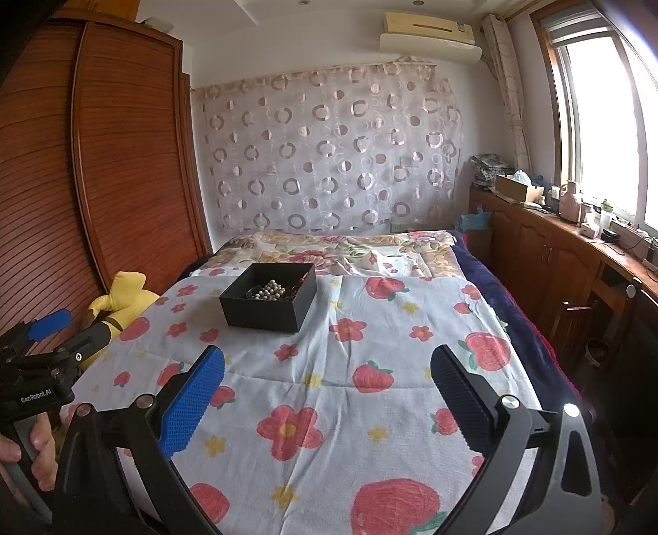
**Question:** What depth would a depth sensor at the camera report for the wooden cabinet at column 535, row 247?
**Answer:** The wooden cabinet at column 535, row 247 lies at roughly 1.14 m from the camera.

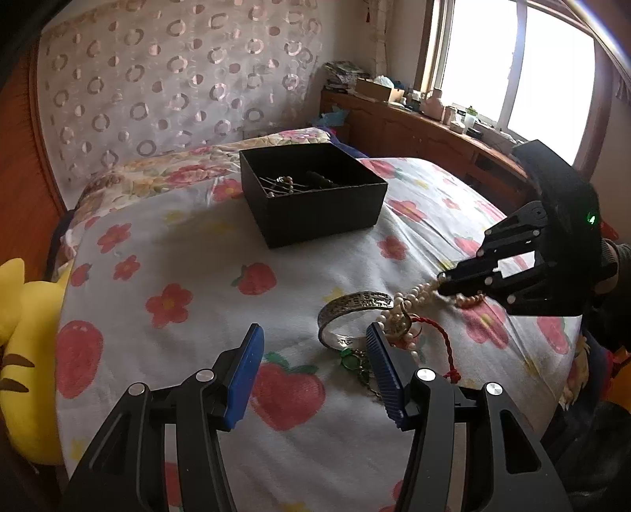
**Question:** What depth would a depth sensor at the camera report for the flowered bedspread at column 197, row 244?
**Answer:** The flowered bedspread at column 197, row 244 lies at roughly 0.23 m from the camera.

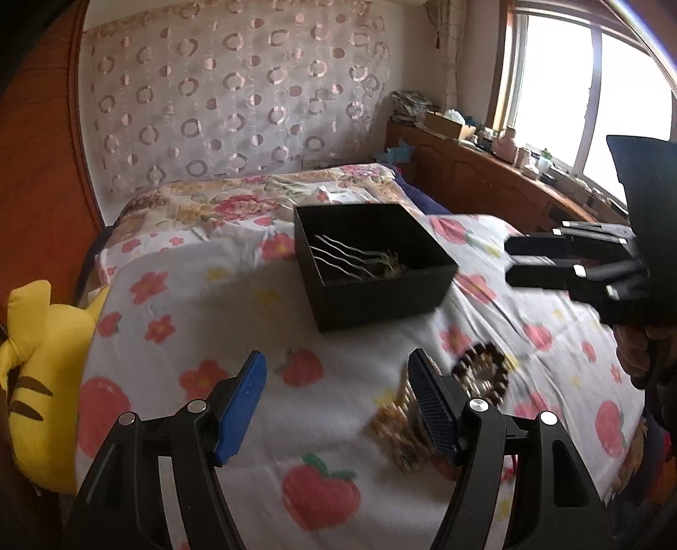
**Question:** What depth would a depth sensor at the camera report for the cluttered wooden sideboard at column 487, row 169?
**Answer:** The cluttered wooden sideboard at column 487, row 169 lies at roughly 1.27 m from the camera.

